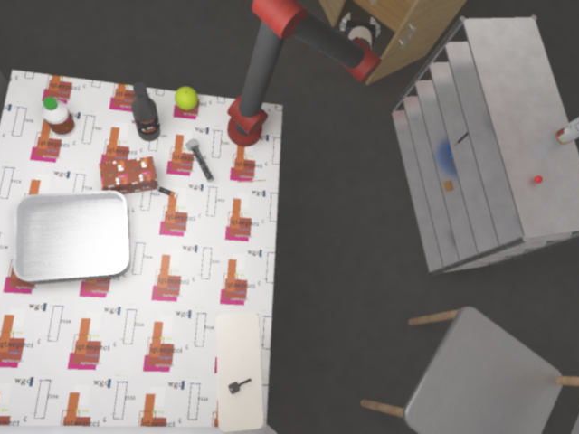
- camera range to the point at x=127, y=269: 1.26 metres
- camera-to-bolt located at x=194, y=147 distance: 1.37 metres
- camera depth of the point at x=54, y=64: 2.10 metres
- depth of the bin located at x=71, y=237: 1.27 metres
